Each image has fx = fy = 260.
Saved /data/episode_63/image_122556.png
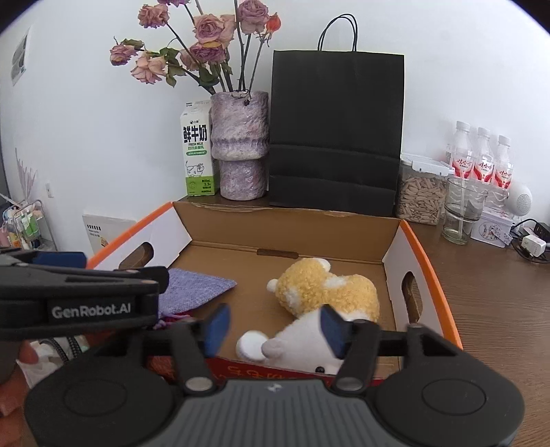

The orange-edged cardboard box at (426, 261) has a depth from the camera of 21.2 centimetres.
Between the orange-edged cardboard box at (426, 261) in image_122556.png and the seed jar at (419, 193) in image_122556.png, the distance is 28.3 centimetres.
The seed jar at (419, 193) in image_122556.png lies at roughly 43.0 centimetres from the camera.
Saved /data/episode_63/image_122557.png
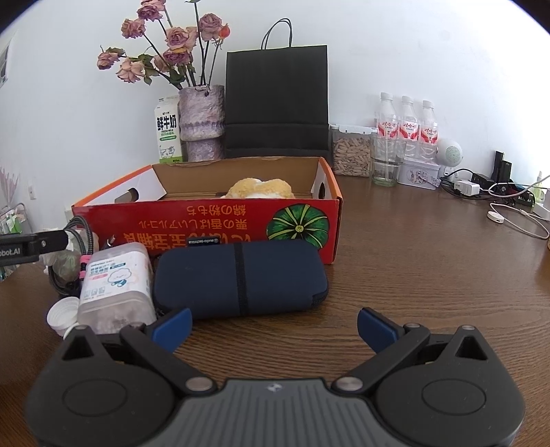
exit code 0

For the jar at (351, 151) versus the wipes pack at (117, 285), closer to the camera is the wipes pack.
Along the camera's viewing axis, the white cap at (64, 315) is 16.7 centimetres out.
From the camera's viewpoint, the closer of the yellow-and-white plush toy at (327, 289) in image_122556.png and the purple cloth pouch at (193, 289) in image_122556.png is the yellow-and-white plush toy.
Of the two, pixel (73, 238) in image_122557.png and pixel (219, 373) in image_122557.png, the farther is pixel (73, 238) in image_122557.png.
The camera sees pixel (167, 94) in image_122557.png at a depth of 65.5 centimetres.
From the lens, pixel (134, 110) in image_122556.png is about 64.0 centimetres away.
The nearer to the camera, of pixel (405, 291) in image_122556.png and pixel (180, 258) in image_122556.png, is pixel (405, 291) in image_122556.png.
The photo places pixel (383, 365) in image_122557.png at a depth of 6.2 centimetres.
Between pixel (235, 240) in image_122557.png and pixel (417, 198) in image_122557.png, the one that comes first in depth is pixel (235, 240) in image_122557.png.
